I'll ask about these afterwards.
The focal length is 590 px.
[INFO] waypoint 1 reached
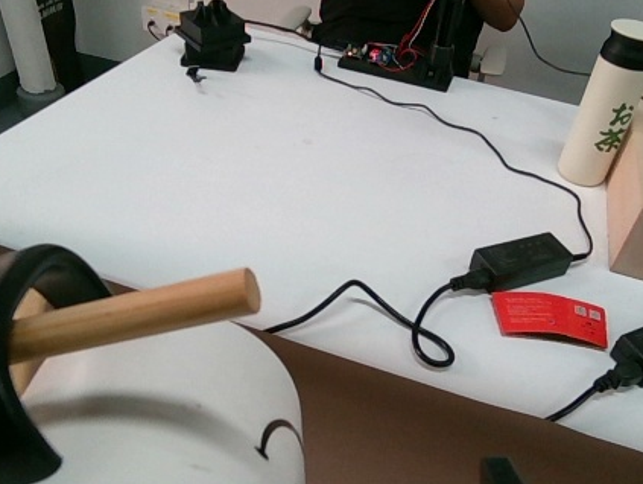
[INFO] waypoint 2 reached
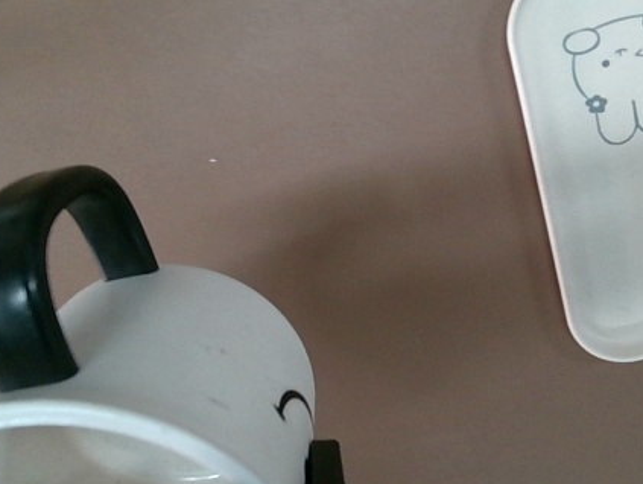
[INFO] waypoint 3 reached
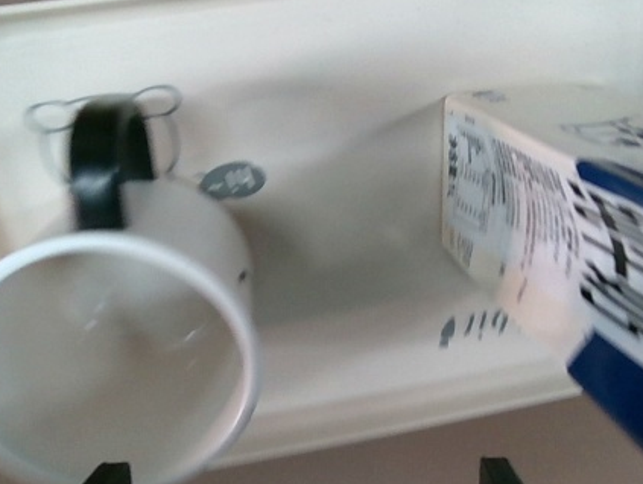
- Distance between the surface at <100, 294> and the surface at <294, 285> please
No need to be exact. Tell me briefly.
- 9 cm
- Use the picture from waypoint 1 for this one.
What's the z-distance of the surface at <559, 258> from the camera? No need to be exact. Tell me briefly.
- The camera is 65 cm from the surface at <559, 258>.
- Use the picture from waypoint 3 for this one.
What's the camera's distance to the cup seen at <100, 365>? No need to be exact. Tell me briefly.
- I'd estimate 25 cm.
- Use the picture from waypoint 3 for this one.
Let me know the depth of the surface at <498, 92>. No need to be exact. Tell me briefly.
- The depth is 25 cm.
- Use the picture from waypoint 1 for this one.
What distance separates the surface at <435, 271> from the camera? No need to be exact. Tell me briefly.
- 65 cm or so.
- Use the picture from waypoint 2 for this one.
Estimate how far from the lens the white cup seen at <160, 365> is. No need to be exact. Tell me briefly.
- That's 12 cm.
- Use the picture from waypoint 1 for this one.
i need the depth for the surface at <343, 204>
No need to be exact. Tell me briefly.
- 74 cm, roughly.
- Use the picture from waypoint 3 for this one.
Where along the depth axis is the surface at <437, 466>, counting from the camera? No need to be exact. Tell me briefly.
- Somewhere near 33 cm.
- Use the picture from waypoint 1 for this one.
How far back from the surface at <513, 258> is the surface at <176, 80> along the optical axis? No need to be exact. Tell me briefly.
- 32 cm.
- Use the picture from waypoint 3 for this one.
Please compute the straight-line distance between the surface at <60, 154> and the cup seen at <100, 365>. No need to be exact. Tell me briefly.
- Roughly 9 cm.
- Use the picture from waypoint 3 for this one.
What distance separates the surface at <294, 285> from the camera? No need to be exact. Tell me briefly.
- The depth is 28 cm.
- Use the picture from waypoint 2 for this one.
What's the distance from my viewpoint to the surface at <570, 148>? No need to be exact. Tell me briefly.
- About 31 cm.
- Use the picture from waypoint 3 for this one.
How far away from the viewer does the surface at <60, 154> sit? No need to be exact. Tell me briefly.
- 25 cm from the camera.
